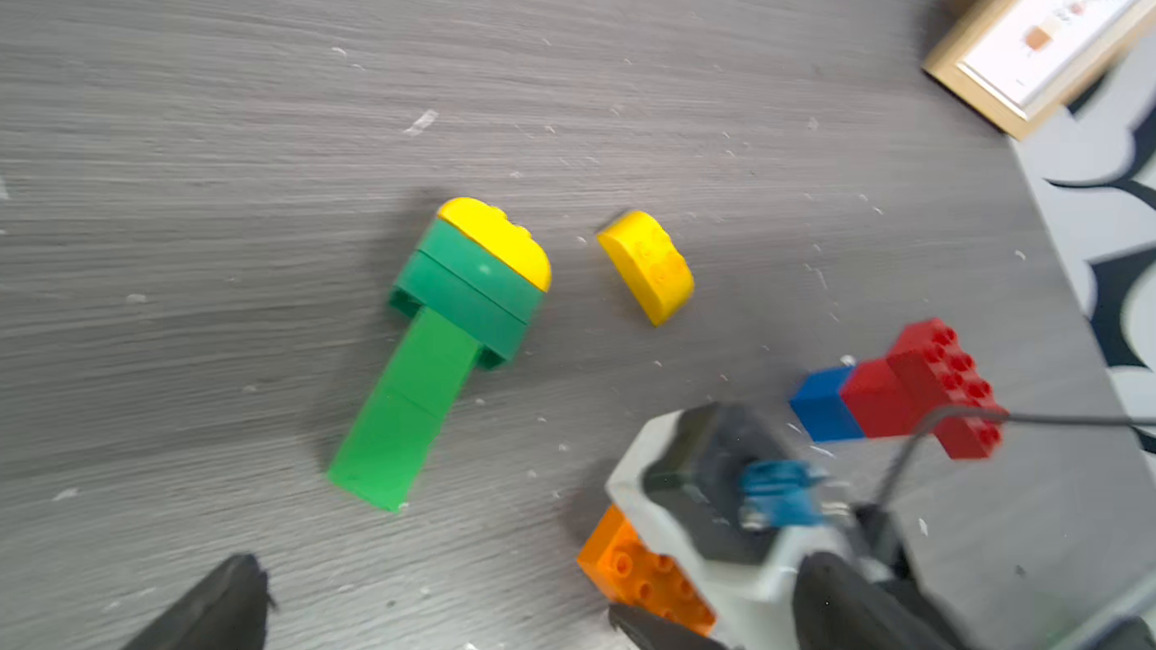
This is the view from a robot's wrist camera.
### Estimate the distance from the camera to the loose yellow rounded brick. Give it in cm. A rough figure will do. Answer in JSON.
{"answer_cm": 32}

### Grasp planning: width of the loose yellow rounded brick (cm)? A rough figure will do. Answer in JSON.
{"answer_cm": 4}

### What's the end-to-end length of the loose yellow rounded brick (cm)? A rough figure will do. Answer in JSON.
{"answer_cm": 6}

